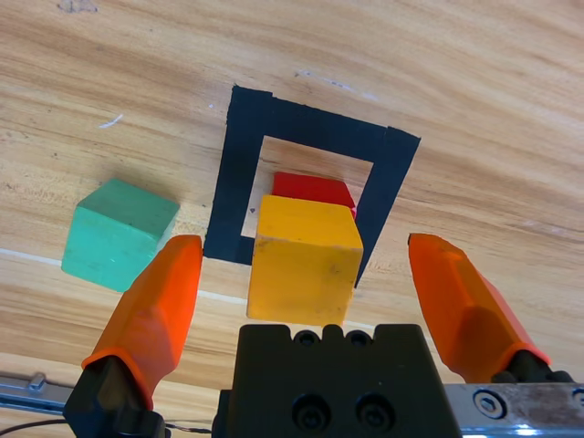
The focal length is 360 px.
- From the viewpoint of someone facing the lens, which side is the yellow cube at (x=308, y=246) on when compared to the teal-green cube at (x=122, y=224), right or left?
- Left
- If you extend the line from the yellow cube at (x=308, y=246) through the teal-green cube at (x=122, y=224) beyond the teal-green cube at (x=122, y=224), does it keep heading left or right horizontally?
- Left
